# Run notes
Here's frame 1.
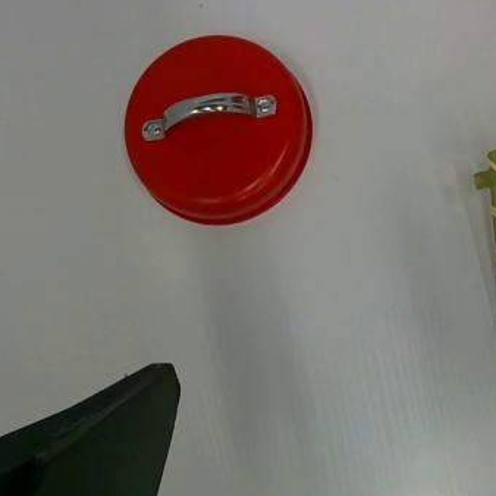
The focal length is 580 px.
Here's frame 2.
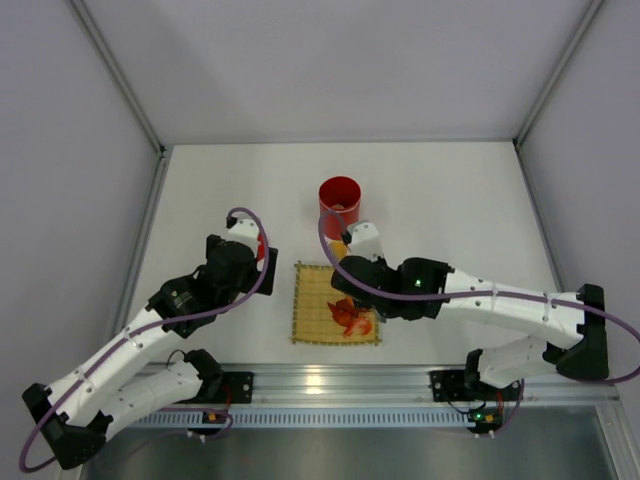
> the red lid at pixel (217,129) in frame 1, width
109 mm
